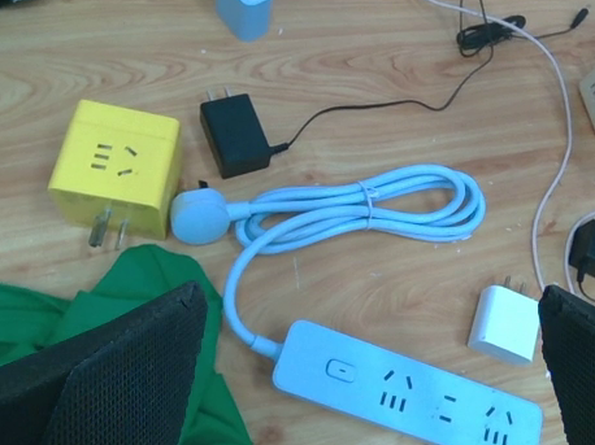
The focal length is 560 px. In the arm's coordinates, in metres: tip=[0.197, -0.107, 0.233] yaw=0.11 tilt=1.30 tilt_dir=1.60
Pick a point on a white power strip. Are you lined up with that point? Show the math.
White power strip: at (343, 374)
Spot straight below the gripper: (281, 390)
Gap right in the image ≈ 0.036 m
Gap up in the image ≈ 0.011 m
Image right, in the arm's axes = (cos(yaw), sin(yaw)) = (cos(0.11), sin(0.11)) = (0.994, 0.110)
Image up, in the arm's axes = (-sin(yaw), cos(yaw)) = (-0.110, 0.994)
Move = gap right × image right + gap up × image up = 0.036 × (0.994, 0.110) + 0.011 × (-0.110, 0.994) = (0.035, 0.015) m
Goal = tip + move = (0.197, -0.107) + (0.035, 0.015) = (0.232, -0.092) m
Length of the move = √(0.035² + 0.015²) = 0.038 m
Lined up (within 0.02 m)? 0.038 ≥ 0.02, so no
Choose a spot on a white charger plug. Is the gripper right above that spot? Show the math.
White charger plug: at (504, 323)
Spot straight below the gripper: (281, 390)
Gap right in the image ≈ 0.146 m
Gap up in the image ≈ 0.051 m
Image right, in the arm's axes = (cos(yaw), sin(yaw)) = (cos(0.11), sin(0.11)) = (0.994, 0.110)
Image up, in the arm's axes = (-sin(yaw), cos(yaw)) = (-0.110, 0.994)
Move = gap right × image right + gap up × image up = 0.146 × (0.994, 0.110) + 0.051 × (-0.110, 0.994) = (0.140, 0.067) m
Goal = tip + move = (0.197, -0.107) + (0.140, 0.067) = (0.337, -0.040) m
Length of the move = √(0.140² + 0.067²) = 0.155 m
Lined up (within 0.02 m)? 0.155 ≥ 0.02, so no
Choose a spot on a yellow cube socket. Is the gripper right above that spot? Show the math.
Yellow cube socket: at (118, 166)
Spot straight below the gripper: (281, 390)
Gap right in the image ≈ -0.104 m
Gap up in the image ≈ 0.111 m
Image right, in the arm's axes = (cos(yaw), sin(yaw)) = (cos(0.11), sin(0.11)) = (0.994, 0.110)
Image up, in the arm's axes = (-sin(yaw), cos(yaw)) = (-0.110, 0.994)
Move = gap right × image right + gap up × image up = -0.104 × (0.994, 0.110) + 0.111 × (-0.110, 0.994) = (-0.116, 0.099) m
Goal = tip + move = (0.197, -0.107) + (-0.116, 0.099) = (0.081, -0.008) m
Length of the move = √((-0.116)² + 0.099²) = 0.153 m
Lined up (within 0.02 m)? 0.153 ≥ 0.02, so no
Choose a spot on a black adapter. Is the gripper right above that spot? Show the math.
Black adapter: at (229, 116)
Spot straight below the gripper: (281, 390)
Gap right in the image ≈ -0.051 m
Gap up in the image ≈ 0.177 m
Image right, in the arm's axes = (cos(yaw), sin(yaw)) = (cos(0.11), sin(0.11)) = (0.994, 0.110)
Image up, in the arm's axes = (-sin(yaw), cos(yaw)) = (-0.110, 0.994)
Move = gap right × image right + gap up × image up = -0.051 × (0.994, 0.110) + 0.177 × (-0.110, 0.994) = (-0.070, 0.170) m
Goal = tip + move = (0.197, -0.107) + (-0.070, 0.170) = (0.127, 0.063) m
Length of the move = √((-0.070)² + 0.170²) = 0.184 m
Lined up (within 0.02 m)? 0.184 ≥ 0.02, so no
